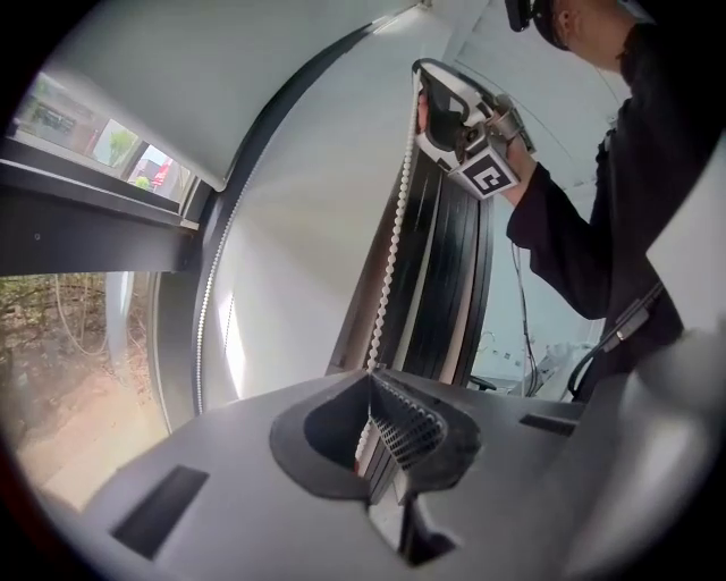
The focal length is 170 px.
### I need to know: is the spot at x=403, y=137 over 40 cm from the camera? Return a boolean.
false

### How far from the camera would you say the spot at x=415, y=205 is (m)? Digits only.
0.331

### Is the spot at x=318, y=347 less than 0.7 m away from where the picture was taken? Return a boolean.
true

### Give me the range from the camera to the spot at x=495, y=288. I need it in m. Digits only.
1.451

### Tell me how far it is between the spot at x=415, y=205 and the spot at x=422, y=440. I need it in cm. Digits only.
37.4

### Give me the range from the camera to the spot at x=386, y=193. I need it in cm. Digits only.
26.1

